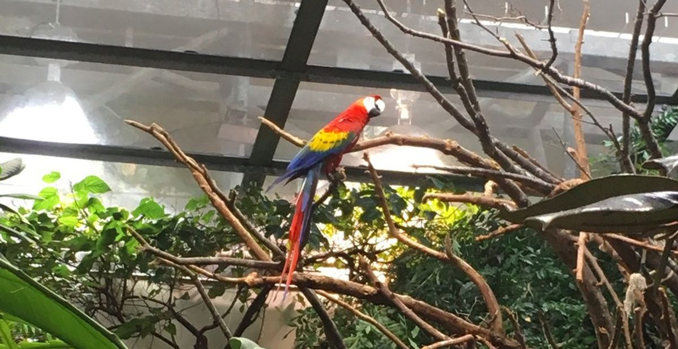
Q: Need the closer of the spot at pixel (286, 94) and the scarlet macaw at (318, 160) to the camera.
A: the scarlet macaw at (318, 160)
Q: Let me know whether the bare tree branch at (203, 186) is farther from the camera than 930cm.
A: no
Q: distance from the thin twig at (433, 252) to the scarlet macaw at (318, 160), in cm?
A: 77.0cm
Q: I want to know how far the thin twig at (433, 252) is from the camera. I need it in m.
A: 3.643m
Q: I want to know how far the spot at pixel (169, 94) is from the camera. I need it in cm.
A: 602.9cm
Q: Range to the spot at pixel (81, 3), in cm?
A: 533.4cm
